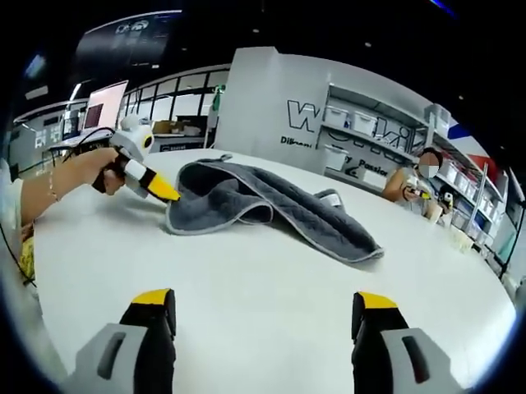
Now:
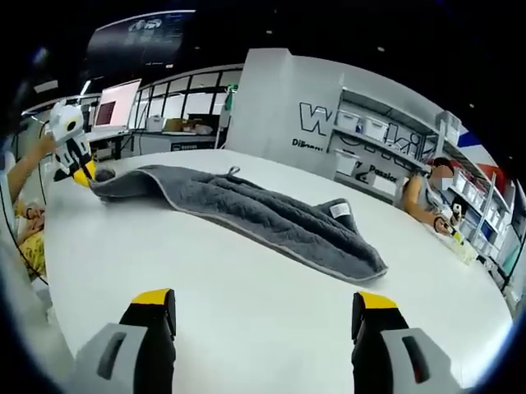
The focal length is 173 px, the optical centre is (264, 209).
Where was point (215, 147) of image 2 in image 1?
[204, 147]
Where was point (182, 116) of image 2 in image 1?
[171, 118]
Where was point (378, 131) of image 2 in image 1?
[366, 126]
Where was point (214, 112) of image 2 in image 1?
[202, 114]
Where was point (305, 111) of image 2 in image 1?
[293, 108]
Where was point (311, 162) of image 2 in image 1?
[301, 158]
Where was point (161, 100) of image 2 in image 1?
[149, 103]
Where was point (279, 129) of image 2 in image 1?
[267, 127]
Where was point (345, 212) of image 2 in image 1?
[336, 202]
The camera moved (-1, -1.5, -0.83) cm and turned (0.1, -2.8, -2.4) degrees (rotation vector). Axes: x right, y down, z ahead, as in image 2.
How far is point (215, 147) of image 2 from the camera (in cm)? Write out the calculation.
Match in image 1: (204, 147)
Lens distortion: too large to triangulate
Estimated depth ≈ 256.0 cm
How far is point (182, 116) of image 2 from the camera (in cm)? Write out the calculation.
Match in image 1: (171, 118)
Lens distortion: too large to triangulate
Estimated depth ≈ 355.9 cm
